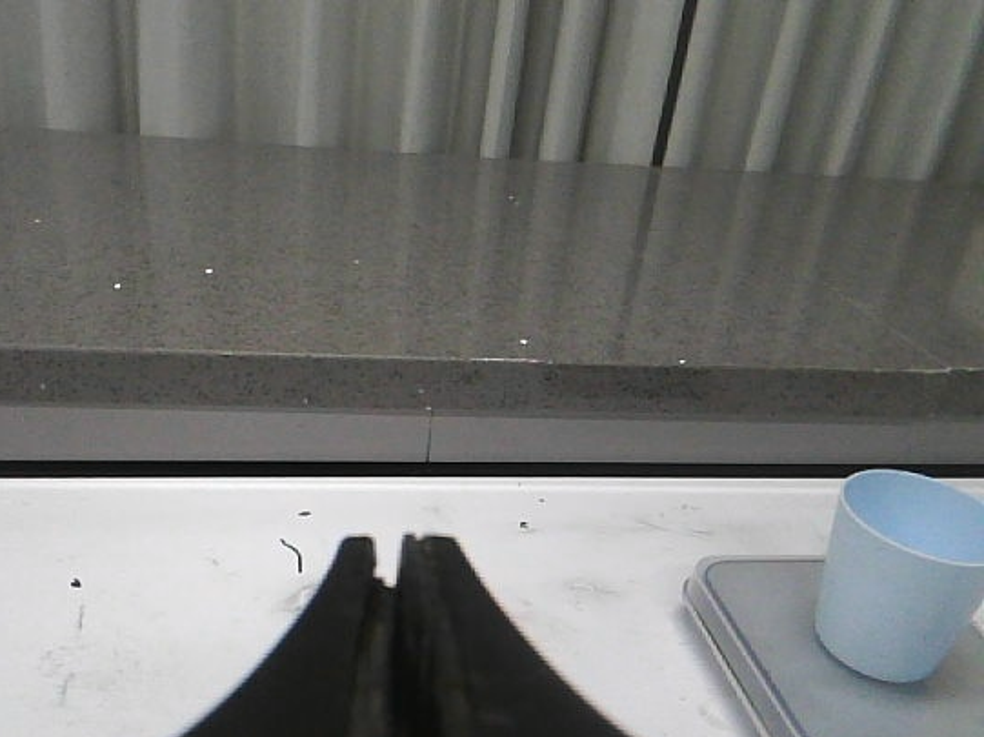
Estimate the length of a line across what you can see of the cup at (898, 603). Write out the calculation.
Physical size ≈ 10.2 cm
Endpoints: (881, 681), (926, 477)
Apparent size = √((926 - 881)² + (681 - 477)²) = 209 px
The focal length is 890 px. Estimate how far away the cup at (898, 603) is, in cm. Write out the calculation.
Depth = focal length × physical size / apparent size = 890 × 10.2 / 209 = 43.4 cm
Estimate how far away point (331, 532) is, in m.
0.57
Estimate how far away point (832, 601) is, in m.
0.44
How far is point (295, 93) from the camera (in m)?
1.09
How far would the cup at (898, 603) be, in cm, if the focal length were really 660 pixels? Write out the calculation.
Depth = focal length × physical size / apparent size = 660 × 10.2 / 209 = 32.2 cm
